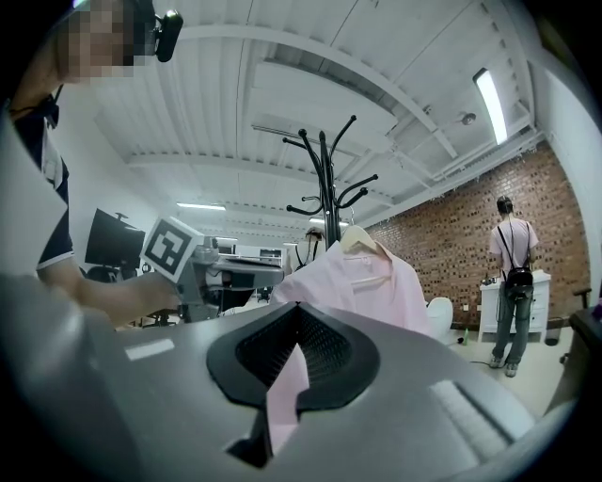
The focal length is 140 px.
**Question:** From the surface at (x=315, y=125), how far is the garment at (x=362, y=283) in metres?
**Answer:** 1.56m.

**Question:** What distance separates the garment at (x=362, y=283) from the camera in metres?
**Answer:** 0.32m.

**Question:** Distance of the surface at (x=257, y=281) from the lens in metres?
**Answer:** 0.19m.

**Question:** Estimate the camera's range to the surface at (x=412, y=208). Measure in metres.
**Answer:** 2.66m.

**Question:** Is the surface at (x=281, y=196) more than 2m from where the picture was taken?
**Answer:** Yes.

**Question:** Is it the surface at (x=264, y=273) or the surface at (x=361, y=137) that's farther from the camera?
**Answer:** The surface at (x=361, y=137).

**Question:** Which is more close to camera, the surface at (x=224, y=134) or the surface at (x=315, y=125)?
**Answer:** The surface at (x=315, y=125).

